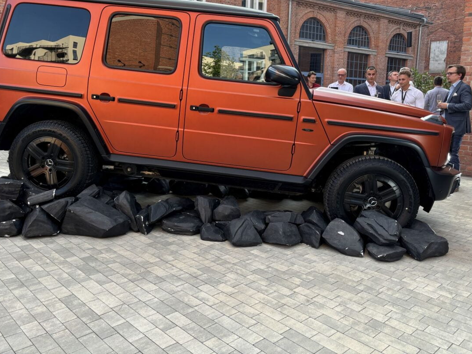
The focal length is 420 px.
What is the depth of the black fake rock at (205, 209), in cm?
444.1
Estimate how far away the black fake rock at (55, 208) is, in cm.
413.3
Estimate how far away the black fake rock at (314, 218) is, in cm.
439.5
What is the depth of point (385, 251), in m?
3.895
